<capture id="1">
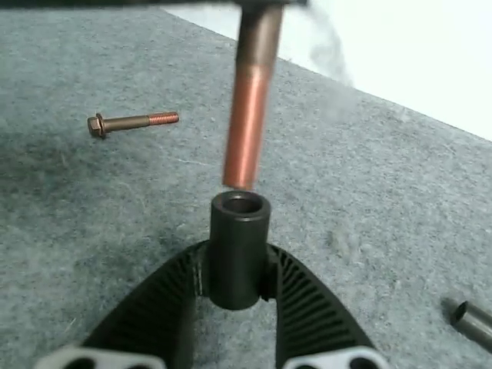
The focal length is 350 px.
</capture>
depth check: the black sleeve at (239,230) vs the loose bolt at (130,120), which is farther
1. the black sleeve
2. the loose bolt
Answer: 2
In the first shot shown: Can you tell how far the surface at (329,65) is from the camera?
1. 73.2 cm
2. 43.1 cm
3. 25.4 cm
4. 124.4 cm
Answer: 2
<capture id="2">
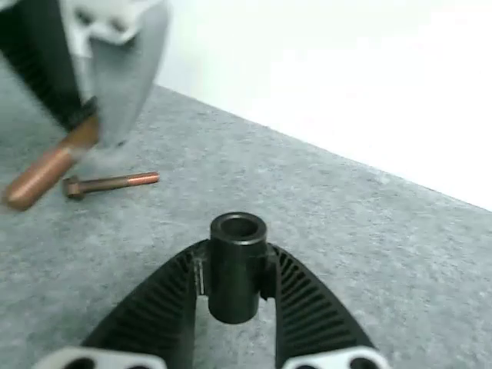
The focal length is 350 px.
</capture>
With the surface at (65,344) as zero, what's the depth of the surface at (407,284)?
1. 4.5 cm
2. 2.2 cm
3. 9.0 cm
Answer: 3
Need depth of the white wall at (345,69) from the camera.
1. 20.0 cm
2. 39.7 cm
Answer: 2
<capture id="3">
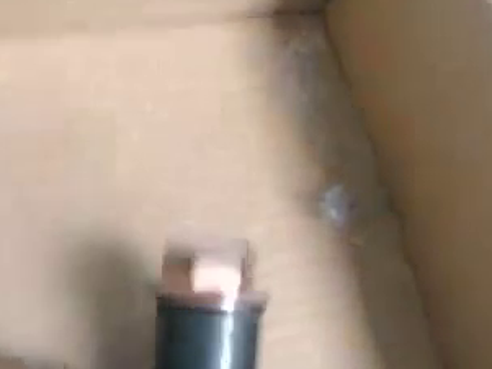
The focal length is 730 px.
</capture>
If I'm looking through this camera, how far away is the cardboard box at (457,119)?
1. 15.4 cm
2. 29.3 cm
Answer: 1
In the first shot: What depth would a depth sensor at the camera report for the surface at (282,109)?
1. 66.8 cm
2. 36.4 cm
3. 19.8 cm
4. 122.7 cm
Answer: 2
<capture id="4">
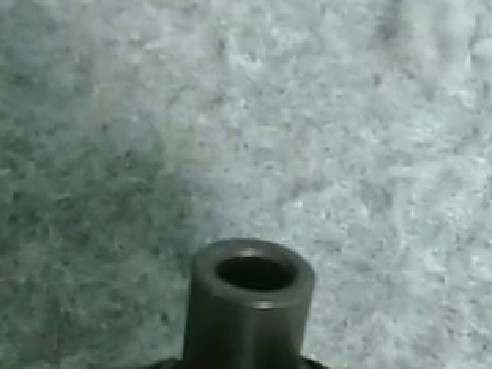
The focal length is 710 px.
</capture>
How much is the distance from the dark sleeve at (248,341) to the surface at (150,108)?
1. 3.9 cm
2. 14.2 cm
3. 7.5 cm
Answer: 3
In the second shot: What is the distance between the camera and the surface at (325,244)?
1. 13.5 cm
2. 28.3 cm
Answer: 2
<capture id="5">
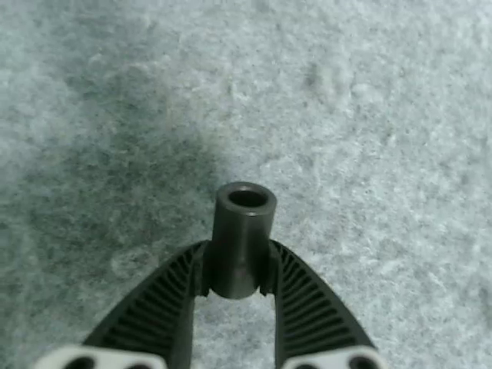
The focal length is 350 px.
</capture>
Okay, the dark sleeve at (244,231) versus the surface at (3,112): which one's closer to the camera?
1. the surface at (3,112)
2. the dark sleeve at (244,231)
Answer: 2
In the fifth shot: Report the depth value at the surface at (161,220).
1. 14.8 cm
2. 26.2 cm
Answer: 1
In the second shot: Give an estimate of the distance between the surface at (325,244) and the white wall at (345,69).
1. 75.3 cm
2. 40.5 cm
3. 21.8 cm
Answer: 3
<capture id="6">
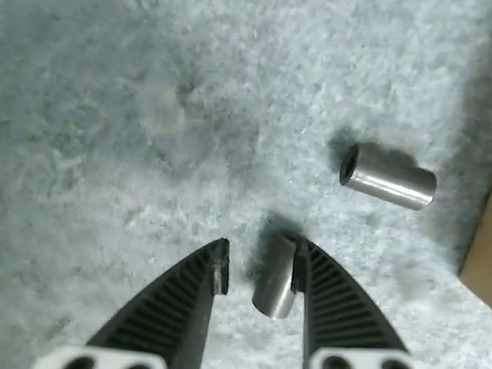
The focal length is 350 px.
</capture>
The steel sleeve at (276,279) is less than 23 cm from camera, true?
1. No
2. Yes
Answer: 2
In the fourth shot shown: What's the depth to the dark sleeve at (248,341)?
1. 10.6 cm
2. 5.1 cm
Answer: 1
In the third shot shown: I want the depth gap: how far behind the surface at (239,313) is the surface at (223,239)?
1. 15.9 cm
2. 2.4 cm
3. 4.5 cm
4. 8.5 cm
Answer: 3
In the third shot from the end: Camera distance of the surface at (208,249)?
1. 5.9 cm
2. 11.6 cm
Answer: 2
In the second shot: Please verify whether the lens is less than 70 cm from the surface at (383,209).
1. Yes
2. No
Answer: 1
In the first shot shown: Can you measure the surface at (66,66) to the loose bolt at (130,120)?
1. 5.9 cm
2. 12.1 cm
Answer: 2
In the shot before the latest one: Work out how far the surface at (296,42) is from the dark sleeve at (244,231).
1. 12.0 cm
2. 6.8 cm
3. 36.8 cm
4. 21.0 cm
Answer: 1
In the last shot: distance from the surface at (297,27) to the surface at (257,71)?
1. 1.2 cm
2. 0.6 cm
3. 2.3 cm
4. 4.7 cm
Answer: 3
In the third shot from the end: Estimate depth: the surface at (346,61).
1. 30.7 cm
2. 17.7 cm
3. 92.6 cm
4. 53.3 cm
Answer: 2
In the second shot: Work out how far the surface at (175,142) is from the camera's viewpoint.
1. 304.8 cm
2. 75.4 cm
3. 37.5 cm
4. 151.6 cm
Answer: 3
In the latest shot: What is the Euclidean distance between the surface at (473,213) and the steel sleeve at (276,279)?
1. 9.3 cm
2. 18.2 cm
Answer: 1
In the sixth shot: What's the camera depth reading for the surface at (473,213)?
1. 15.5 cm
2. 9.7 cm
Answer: 1
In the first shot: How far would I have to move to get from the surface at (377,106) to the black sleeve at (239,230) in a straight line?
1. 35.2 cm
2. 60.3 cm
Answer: 1
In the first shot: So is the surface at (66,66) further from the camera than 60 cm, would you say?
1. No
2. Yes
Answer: 1
